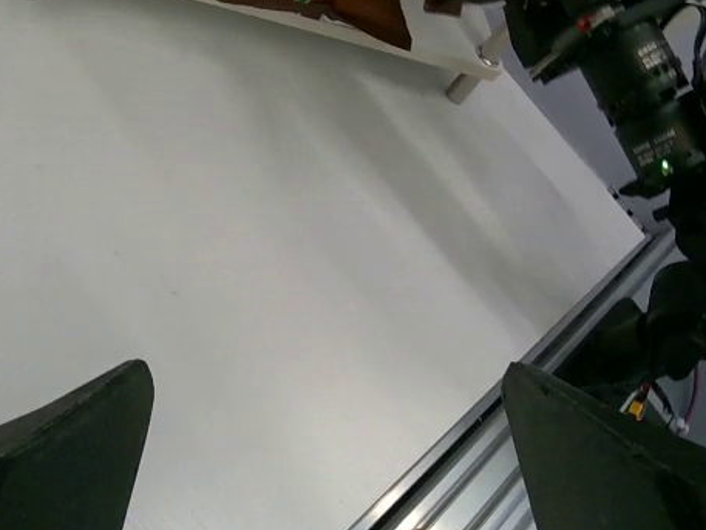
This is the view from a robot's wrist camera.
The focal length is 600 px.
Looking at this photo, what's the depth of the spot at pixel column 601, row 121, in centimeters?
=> The camera is 81.5 centimeters from the spot at pixel column 601, row 121.
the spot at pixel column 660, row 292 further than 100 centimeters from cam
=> No.
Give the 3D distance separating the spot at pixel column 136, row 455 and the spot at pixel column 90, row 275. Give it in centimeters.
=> I get 32.6 centimeters.
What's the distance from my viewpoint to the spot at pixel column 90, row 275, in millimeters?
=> About 425 millimeters.
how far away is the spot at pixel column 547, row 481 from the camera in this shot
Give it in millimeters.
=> 118 millimeters from the camera.
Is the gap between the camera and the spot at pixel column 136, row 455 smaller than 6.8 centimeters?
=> No.
